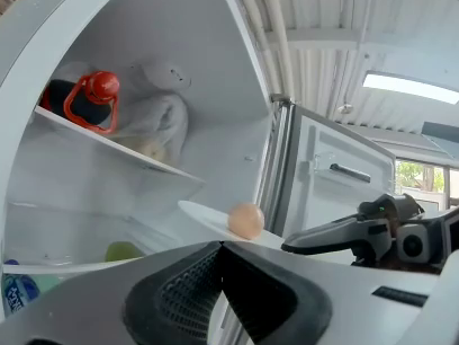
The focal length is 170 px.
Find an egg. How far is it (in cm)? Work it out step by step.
Location: (245, 220)
Endpoints: (228, 221), (263, 221)
Span in the image = 263 − 228 = 35 px
Actual span ≈ 3.9 cm
Depth = focal length × actual span ÷ span in the image = 170 × 3.9 ÷ 35 = 18.9 cm
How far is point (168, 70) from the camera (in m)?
0.342
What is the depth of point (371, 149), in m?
0.433
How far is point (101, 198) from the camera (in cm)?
46.4
